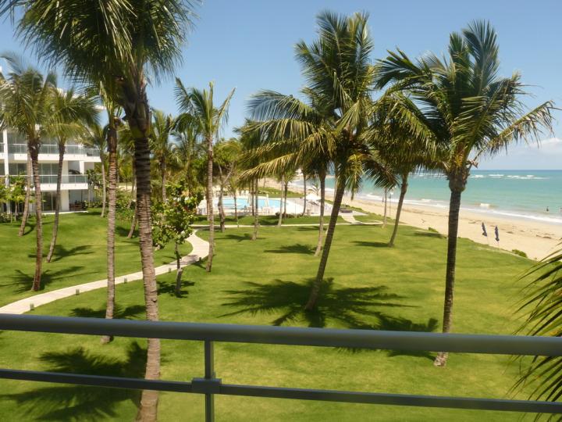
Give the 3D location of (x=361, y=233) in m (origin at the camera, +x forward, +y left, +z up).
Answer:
(37.41, -6.51, -1.81)

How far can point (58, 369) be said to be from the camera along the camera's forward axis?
2.31 metres

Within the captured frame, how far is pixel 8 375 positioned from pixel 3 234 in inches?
1225

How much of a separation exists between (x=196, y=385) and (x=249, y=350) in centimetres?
29

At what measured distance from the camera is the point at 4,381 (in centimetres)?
237

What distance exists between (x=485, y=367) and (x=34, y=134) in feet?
61.7

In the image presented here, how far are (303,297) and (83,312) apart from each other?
26.2ft

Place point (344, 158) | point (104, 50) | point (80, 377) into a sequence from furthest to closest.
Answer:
point (344, 158), point (104, 50), point (80, 377)

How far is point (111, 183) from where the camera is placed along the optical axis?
13.6 meters

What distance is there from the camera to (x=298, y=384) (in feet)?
7.18

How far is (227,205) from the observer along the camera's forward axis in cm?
6231

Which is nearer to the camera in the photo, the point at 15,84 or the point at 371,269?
the point at 15,84

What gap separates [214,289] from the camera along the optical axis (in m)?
19.3

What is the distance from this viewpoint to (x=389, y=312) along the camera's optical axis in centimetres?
1599

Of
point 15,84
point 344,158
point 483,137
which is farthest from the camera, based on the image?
point 15,84

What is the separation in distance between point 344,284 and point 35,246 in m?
19.2

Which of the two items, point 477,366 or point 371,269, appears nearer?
point 477,366

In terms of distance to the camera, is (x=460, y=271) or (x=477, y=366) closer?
(x=477, y=366)

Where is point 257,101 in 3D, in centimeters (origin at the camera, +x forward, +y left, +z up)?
(1495, 75, 354)

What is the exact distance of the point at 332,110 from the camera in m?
15.0

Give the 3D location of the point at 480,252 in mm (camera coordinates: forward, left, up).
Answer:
(28453, -12351, -2538)

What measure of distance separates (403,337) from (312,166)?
14254 mm

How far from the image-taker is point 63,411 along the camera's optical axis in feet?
7.70
